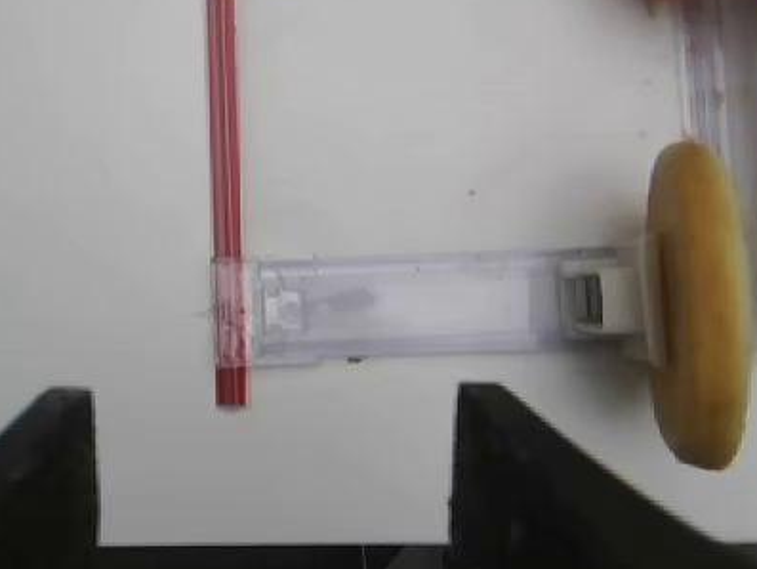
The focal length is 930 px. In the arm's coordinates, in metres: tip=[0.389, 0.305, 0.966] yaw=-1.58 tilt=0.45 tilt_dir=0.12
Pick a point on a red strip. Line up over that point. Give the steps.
Red strip: pixel (231, 375)
Spot straight below the gripper: (303, 354)
Gap right in the image ≈ -0.026 m
Gap up in the image ≈ -0.007 m
Image right, in the arm's axes = (cos(yaw), sin(yaw)) = (cos(-1.58), sin(-1.58)) = (-0.009, -1.000)
Image up, in the arm's axes = (-sin(yaw), cos(yaw)) = (1.000, -0.009)
Move = gap right * image right + gap up * image up = -0.026 * (-0.009, -1.000) + (-0.007) * (1.000, -0.009) = (-0.007, 0.026) m
Target = tip + move = (0.389, 0.305) + (-0.007, 0.026) = (0.382, 0.331) m
Length of the move = sqrt((-0.007)^2 + 0.026^2) = 0.027 m
Lined up before the move (within 0.02 m)? 0.027 >= 0.02, so no
